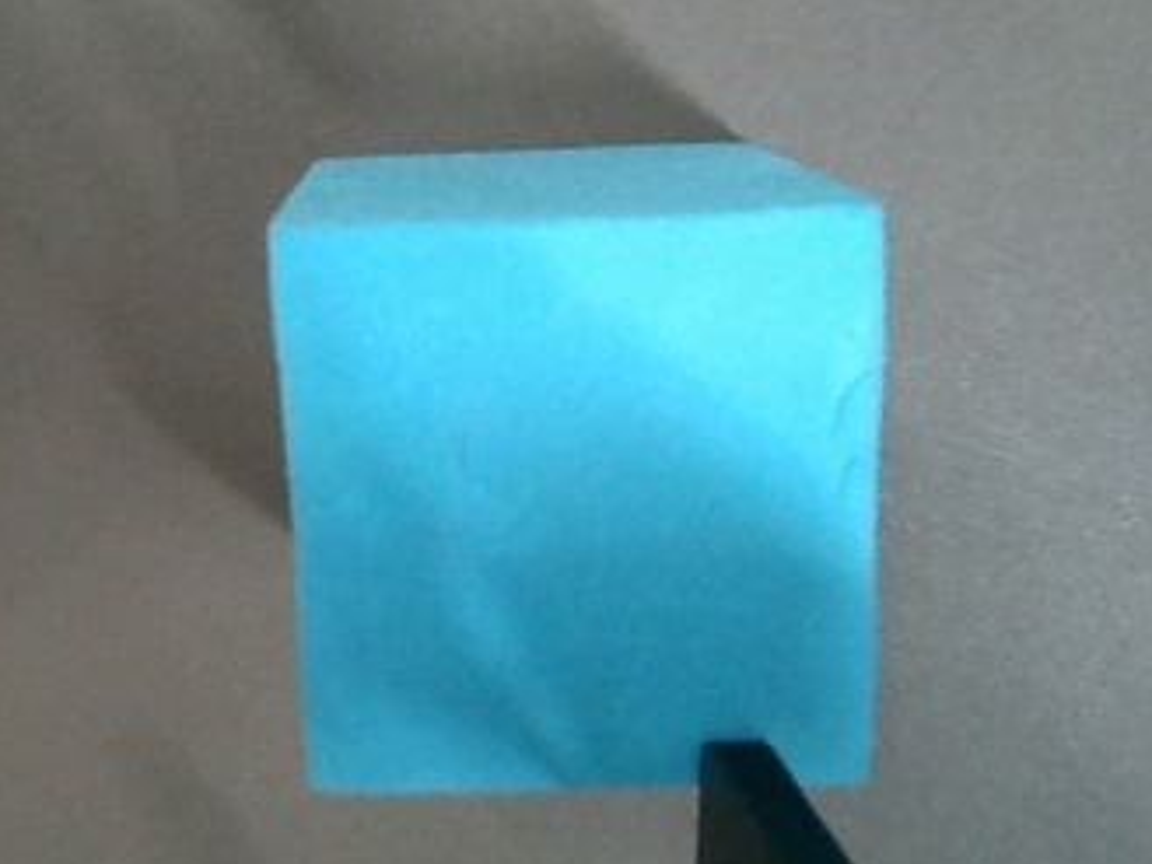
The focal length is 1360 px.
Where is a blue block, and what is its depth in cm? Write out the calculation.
Pixel: (583, 376)
Opposite edges: (289, 474), (874, 461)
Apparent size = sqrt((874 - 289)**2 + (474 - 461)**2) = 585 px
Real size ~ 5.3 cm
Distance from the camera = focal length * real size / apparent size = 1360 * 5.3 / 585 = 12.3 cm
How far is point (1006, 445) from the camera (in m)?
0.189
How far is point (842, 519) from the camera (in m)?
0.124
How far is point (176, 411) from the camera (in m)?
0.194
